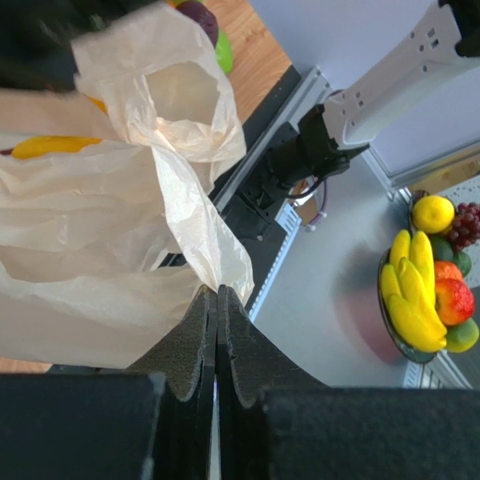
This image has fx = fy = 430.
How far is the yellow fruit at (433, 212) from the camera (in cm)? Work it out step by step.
Physical size: about 7.6 cm
Opposite edges: (433, 195), (433, 233)
Apparent size = 233 - 195 = 38 px
Distance from the camera = focal length * physical size / apparent size = 430 * 7.6 / 38 = 86.0 cm
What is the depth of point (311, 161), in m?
0.579
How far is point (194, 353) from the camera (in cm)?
8.9
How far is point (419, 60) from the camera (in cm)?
40.1
